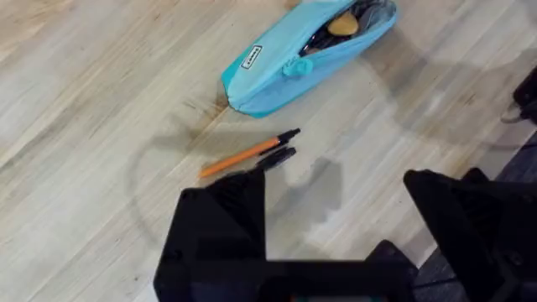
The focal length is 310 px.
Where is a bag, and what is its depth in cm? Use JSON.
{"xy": [271, 75], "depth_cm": 32.5}
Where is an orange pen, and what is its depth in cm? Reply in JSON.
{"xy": [278, 141], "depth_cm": 40.9}
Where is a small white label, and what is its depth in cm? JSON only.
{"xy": [250, 59], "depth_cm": 36.9}
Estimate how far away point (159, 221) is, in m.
0.393
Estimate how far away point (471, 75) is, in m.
0.463
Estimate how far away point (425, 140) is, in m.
0.449
